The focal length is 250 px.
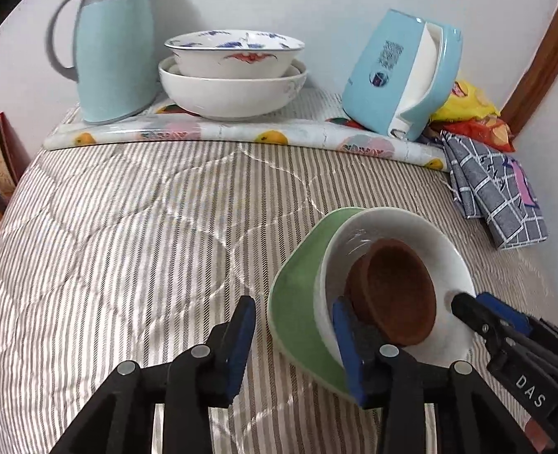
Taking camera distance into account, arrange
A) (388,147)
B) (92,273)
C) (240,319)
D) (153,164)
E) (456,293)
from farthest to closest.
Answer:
(388,147)
(153,164)
(92,273)
(456,293)
(240,319)

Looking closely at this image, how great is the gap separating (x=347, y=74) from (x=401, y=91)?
0.16m

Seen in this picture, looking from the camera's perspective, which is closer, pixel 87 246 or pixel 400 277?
pixel 400 277

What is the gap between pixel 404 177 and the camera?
12.37 inches

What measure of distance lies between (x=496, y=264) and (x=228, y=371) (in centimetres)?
37.9

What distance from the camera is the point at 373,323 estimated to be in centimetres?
12.2

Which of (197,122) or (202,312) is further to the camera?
(197,122)

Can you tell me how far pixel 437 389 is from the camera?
2.29 inches

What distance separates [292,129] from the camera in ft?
0.94

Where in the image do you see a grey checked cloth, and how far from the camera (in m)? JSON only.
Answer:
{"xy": [492, 195], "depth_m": 0.254}

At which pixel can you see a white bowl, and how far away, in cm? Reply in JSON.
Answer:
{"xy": [435, 249], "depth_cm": 16.3}

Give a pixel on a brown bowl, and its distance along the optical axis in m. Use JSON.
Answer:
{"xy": [397, 290], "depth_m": 0.150}

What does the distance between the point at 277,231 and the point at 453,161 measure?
0.942ft

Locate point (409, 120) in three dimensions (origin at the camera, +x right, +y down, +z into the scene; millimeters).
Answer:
(176, -149, 293)

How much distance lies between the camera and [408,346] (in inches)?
5.47

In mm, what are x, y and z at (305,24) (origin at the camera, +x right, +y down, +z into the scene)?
(37, -338, 321)

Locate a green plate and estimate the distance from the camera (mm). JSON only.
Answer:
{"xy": [298, 282], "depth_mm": 160}

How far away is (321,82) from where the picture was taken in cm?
41.8

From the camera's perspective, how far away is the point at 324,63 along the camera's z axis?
387 millimetres

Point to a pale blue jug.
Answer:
(112, 46)

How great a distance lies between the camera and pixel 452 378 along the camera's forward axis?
0.187 ft

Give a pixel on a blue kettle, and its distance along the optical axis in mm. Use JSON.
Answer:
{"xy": [402, 80], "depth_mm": 270}

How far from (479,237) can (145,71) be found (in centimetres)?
52.8
